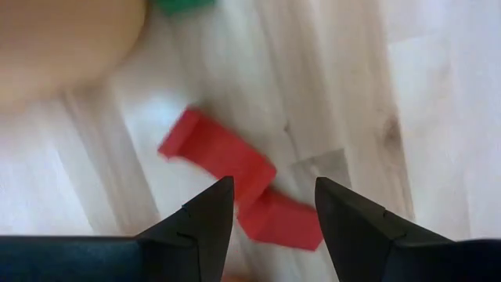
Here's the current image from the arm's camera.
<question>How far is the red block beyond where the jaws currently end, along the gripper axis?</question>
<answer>4.5 centimetres</answer>
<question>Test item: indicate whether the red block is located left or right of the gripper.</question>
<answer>Left</answer>
